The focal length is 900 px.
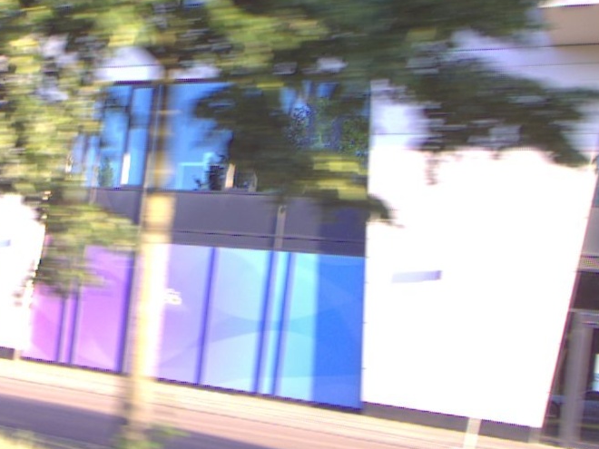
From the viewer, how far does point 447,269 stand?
18805mm

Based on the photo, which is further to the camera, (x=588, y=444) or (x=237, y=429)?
(x=588, y=444)

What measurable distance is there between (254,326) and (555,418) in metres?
6.21

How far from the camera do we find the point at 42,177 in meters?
5.85

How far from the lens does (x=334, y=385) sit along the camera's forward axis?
19357 mm

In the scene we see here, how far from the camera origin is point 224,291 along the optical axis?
20.4 metres

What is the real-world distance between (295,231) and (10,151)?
1300cm

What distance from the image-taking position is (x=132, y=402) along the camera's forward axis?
6.10m

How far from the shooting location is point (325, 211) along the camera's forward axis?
7.01 m

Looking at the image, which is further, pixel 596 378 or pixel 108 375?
pixel 108 375

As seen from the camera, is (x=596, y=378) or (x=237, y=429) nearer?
(x=237, y=429)

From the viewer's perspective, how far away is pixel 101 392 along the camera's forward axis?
1698cm

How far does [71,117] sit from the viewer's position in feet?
21.4

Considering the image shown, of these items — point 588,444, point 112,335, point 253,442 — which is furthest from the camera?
point 112,335

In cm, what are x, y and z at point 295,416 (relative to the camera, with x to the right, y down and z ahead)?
(-6, 350, 1712)

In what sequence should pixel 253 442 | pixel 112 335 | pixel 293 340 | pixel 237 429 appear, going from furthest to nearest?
pixel 112 335 > pixel 293 340 > pixel 237 429 > pixel 253 442

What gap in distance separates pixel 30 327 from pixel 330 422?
888cm

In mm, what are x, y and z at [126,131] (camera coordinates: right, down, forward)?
(-1261, -671, 6575)

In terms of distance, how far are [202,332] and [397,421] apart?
15.5 feet

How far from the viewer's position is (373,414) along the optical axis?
18.9m

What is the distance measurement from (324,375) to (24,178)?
13755 millimetres

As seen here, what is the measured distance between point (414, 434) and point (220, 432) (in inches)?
183

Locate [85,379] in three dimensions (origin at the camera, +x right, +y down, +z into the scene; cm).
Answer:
(-467, 327, 1925)
